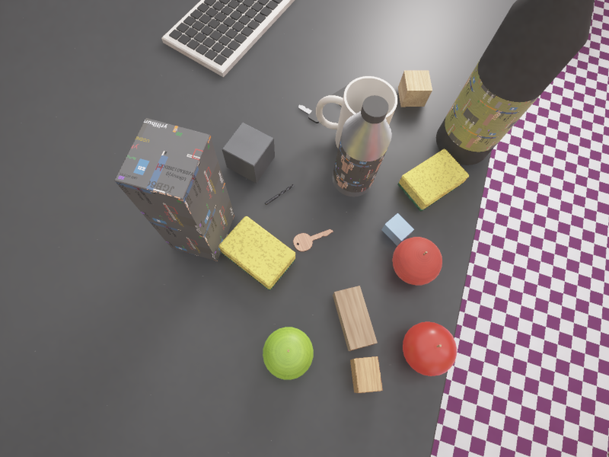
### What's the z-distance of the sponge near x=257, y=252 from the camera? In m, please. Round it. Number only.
0.55

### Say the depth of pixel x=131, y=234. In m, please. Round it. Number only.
0.58

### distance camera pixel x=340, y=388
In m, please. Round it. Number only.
0.52

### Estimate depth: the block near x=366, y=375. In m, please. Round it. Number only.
0.50

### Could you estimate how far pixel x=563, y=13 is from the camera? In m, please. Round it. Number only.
0.41

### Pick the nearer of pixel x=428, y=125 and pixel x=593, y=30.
pixel x=428, y=125

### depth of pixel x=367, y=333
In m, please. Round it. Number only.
0.53

